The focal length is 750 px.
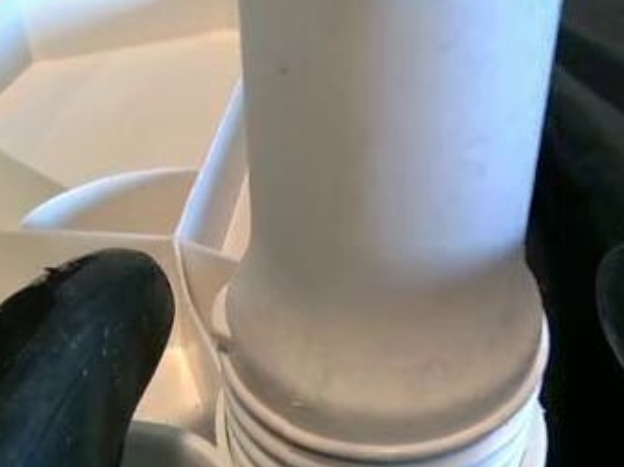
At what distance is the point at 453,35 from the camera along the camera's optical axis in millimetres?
67

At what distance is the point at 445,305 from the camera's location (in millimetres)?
84

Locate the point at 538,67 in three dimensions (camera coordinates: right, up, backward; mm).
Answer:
(23, 17, -75)

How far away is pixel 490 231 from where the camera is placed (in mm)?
82

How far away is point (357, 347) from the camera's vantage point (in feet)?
0.279

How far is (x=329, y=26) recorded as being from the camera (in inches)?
2.68

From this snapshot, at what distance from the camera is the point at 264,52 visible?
0.074 m

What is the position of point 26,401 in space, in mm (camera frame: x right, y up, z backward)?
(-25, -14, -66)

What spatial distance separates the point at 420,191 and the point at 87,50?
25.8cm

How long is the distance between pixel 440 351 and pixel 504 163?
0.023 m

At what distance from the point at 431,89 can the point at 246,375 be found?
0.044 m

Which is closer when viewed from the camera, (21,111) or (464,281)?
(464,281)

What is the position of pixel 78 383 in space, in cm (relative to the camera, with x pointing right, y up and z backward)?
(-2.2, -1.4, -7.3)

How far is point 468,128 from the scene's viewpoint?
0.072 m

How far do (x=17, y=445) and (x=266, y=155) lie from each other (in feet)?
0.121

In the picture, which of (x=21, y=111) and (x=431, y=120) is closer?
(x=431, y=120)

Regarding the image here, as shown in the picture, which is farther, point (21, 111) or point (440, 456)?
point (21, 111)

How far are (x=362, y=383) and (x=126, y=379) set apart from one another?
0.026 meters

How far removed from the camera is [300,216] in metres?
0.081

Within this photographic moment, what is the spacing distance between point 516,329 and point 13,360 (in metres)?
0.056

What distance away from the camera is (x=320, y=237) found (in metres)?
0.080
